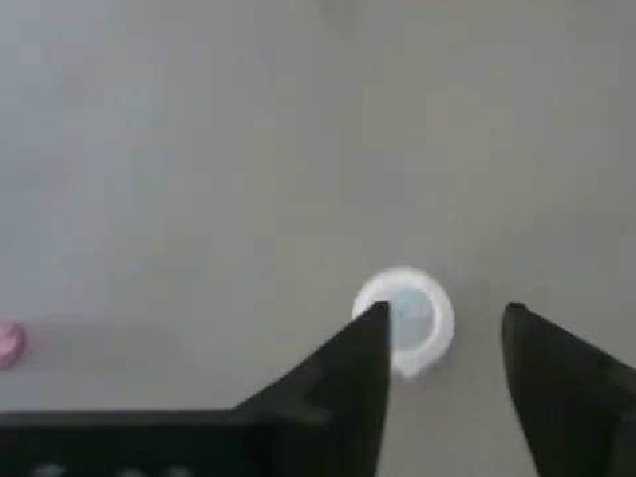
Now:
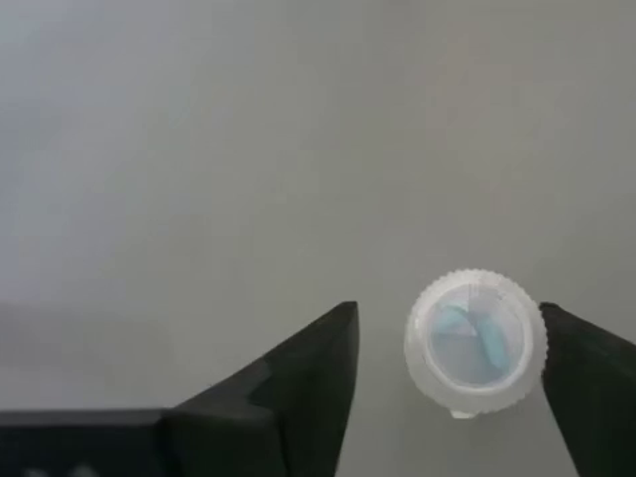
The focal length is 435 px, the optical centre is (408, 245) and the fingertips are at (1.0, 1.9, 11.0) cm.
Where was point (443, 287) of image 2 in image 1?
[378, 282]
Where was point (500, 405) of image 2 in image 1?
[429, 359]
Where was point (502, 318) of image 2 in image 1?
[417, 296]
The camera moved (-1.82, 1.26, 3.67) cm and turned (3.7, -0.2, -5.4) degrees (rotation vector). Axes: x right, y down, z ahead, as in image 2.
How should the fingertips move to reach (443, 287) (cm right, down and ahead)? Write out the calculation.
Same point in image 1: (378, 282)
Lens distortion: small
With the camera's turn undone = (378, 282) rotated by (-3.7, 0.2, 5.4) degrees = (375, 307)
Shift in x = 375 − 443 = -68 px
Pixels from centre = 375 − 408 = -33 px
Depth = (focal length × move right − pixels from centre × move ahead) / shift = (435 × (-1.82) − (-33) × 3.67) / (-68) = (-791.7 − (-121.11)) / (-68) = -670.59 / (-68) = 9.9 cm
Right of the camera = (x − centre x) × depth / focal length = (443 − 408) × 9.9 / 435 = 0.8 cm
Down from the camera = (y − centre y) × depth / focal length = (287 − 245) × 9.9 / 435 = 1.0 cm
From the fingertips = (right, down, depth) − fingertips = (0.8, 1.0, 9.9) − (1.0, 1.9, 11.0) = (-0.2, -0.9, -1.1) cm
Would closing now pinch that exact spot? maybe
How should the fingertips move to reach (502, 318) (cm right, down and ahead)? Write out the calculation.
Same point in image 1: (417, 296)
Lens distortion: small
With the camera's turn undone = (417, 296) rotated by (-3.7, 0.2, 5.4) degrees = (412, 325)
Shift in x = 412 − 502 = -90 px
Pixels from centre = 412 − 408 = 4 px
Depth = (focal length × move right − pixels from centre × move ahead) / shift = (435 × (-1.82) − 4 × 3.67) / (-90) = (-791.7 − 14.68) / (-90) = -806.38 / (-90) = 9.0 cm
Right of the camera = (x − centre x) × depth / focal length = (502 − 408) × 9.0 / 435 = 1.9 cm
Down from the camera = (y − centre y) × depth / focal length = (318 − 245) × 9.0 / 435 = 1.5 cm
From the fingertips = (right, down, depth) − fingertips = (1.9, 1.5, 9.0) − (1.0, 1.9, 11.0) = (0.9, -0.4, -2.0) cm
Would closing now pinch that exact spot? maybe
